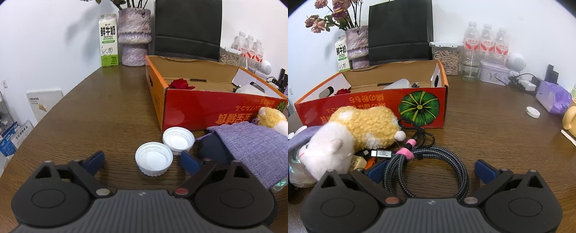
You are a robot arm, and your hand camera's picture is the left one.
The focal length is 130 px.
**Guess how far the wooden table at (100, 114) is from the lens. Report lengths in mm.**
About 238 mm.

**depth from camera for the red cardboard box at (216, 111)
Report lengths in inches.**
About 6.8 in.

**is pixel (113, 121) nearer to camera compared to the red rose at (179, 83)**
Yep.

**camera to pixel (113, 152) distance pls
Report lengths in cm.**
About 16.8 cm.

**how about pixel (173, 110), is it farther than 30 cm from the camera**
Nope.

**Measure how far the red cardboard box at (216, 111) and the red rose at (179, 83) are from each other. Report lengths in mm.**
About 121 mm.

